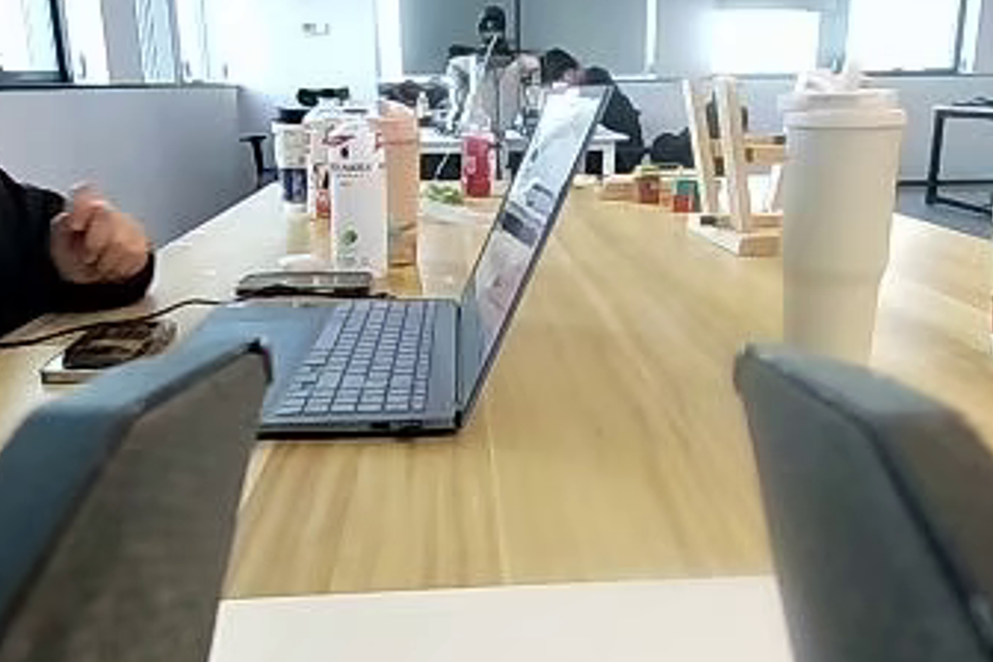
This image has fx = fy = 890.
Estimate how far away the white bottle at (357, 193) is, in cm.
89.0
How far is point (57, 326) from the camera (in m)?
0.777
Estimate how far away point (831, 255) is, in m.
0.640
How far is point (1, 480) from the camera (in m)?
0.065
